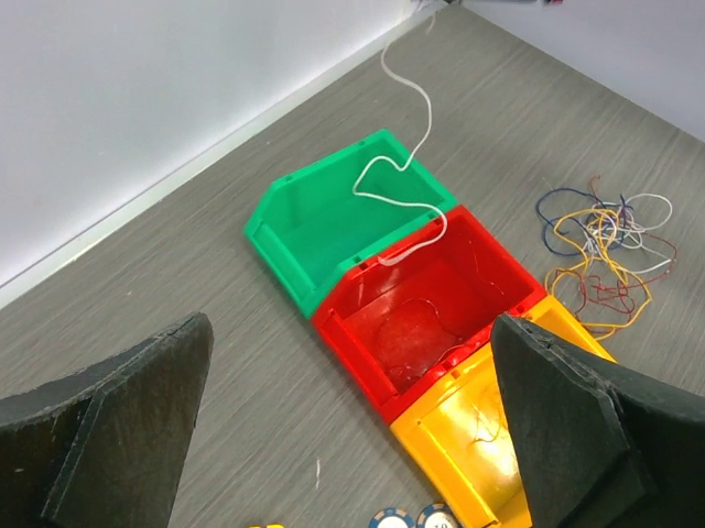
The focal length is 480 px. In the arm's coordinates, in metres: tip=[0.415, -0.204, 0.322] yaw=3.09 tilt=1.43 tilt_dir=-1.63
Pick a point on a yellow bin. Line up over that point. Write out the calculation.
Yellow bin: pixel (451, 429)
Where the gripper would land: (338, 476)
Offset right in the picture ≈ 0.102 m
Offset up in the picture ≈ 0.040 m
Picture right, in the arm's axes = (cos(yaw), sin(yaw)) = (cos(3.09), sin(3.09)) = (-0.999, 0.052)
Picture up, in the arm's axes = (-sin(yaw), cos(yaw)) = (-0.052, -0.999)
Move = offset right × picture right + offset up × picture up = 0.102 × (-0.999, 0.052) + 0.040 × (-0.052, -0.999) = (-0.104, -0.035) m
New position = tip + move = (0.415, -0.204) + (-0.104, -0.035) = (0.311, -0.239) m
Distance to move = √((-0.104)² + (-0.035)²) = 0.110 m
Lined up already (within 0.02 m)? 0.110 ≥ 0.02, so no
